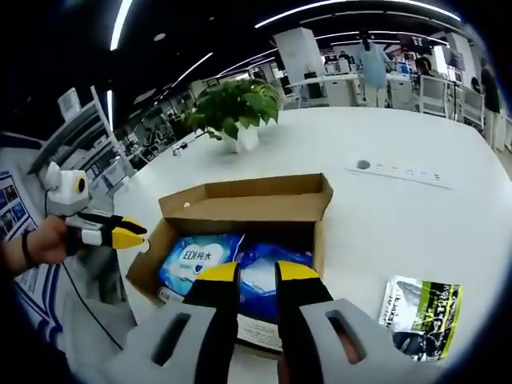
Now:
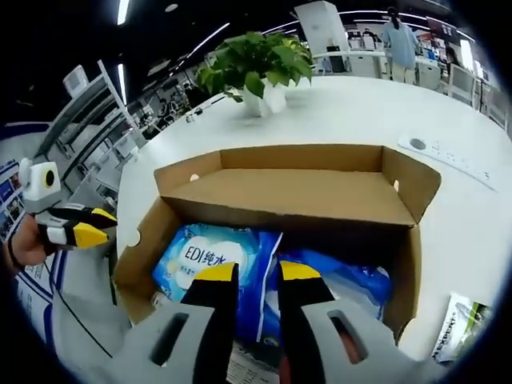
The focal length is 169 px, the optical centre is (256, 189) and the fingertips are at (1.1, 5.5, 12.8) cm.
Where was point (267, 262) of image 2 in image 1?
[234, 253]
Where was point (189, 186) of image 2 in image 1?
[183, 210]
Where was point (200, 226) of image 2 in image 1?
[193, 237]
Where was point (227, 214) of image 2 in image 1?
[211, 226]
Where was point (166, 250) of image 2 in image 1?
[168, 256]
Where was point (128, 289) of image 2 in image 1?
[138, 286]
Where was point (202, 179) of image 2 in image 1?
[192, 206]
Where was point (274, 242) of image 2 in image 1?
[239, 239]
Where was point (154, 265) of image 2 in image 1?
[159, 267]
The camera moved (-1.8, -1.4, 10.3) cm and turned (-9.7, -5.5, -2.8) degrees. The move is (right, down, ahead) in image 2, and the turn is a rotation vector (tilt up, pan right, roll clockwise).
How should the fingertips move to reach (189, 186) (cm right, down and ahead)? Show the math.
In image 1: (183, 210)
Lens distortion: too large to triangulate
Depth by eye ≈ 24.0 cm
Right of the camera ≈ -10.2 cm
Down from the camera ≈ -0.5 cm
Offset = (right, down, depth) − fingertips = (-10.2, -0.5, 24.0) − (1.1, 5.5, 12.8) = (-11.3, -6.0, 11.2) cm
Is that point where the fingertips would close? no
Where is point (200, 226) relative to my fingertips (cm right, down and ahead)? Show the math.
In image 1: (193, 237)
Lens distortion: too large to triangulate
Depth by eye ≈ 21.2 cm
Right of the camera ≈ -7.5 cm
Down from the camera ≈ 5.0 cm
Offset = (right, down, depth) − fingertips = (-7.5, 5.0, 21.2) − (1.1, 5.5, 12.8) = (-8.6, -0.5, 8.4) cm
Is that point where the fingertips would close? no
